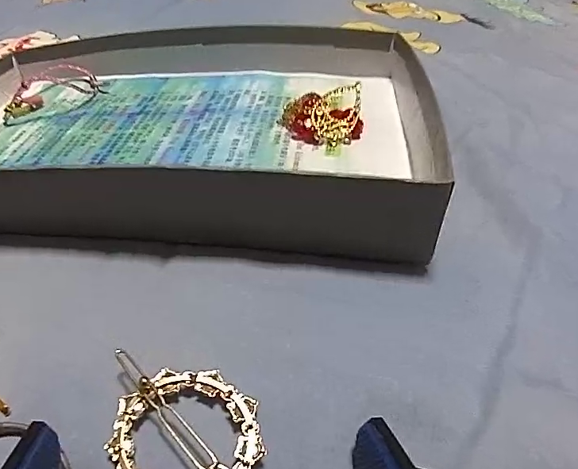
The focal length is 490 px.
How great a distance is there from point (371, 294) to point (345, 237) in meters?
0.022

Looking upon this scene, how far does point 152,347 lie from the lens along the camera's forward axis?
5.71 inches

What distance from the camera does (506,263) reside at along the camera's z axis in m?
0.180

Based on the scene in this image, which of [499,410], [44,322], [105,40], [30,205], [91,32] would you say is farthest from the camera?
[91,32]

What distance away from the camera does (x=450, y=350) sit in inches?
5.75

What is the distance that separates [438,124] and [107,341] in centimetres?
15.4

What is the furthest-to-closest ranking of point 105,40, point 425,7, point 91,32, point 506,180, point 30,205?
point 425,7, point 91,32, point 105,40, point 506,180, point 30,205

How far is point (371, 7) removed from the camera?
0.508 meters

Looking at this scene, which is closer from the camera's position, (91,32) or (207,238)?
(207,238)

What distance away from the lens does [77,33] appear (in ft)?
1.476

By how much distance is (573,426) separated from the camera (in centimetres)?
12.1

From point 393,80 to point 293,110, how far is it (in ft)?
0.261

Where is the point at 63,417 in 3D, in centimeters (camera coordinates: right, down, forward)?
(-6.5, 5.3, 12.3)

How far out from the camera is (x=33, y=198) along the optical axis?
0.174 meters

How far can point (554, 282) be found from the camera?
17.3 centimetres

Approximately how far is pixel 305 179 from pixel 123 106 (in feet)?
0.607

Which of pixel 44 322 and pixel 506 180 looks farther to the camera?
pixel 506 180

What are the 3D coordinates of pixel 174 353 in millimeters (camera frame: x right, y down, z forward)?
(-35, 36, 143)

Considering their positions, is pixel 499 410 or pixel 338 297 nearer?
pixel 499 410

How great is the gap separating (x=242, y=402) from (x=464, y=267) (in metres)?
0.101

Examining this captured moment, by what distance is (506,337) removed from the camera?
0.150 m

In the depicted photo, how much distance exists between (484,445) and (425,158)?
125 millimetres

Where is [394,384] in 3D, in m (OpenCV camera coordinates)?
(0.032, 0.042, 0.135)
